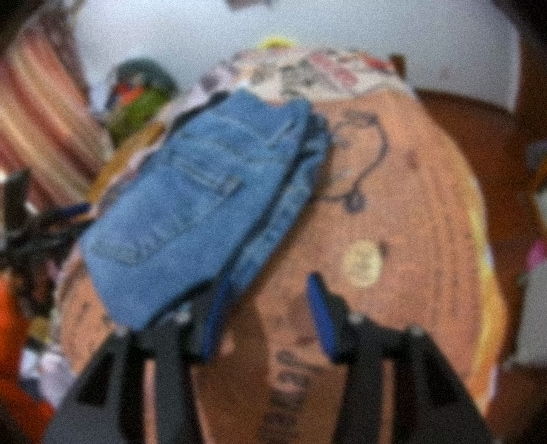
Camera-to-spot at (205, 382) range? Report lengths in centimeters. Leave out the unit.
11.2
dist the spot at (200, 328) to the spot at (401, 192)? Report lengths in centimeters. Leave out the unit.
21.7
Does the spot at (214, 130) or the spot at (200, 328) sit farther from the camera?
spot at (214, 130)
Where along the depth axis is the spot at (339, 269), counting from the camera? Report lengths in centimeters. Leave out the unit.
16.1
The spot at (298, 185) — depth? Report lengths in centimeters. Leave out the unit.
18.2
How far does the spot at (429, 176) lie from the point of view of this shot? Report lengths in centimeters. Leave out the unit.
18.9
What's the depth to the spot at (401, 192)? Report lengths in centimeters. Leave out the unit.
18.8
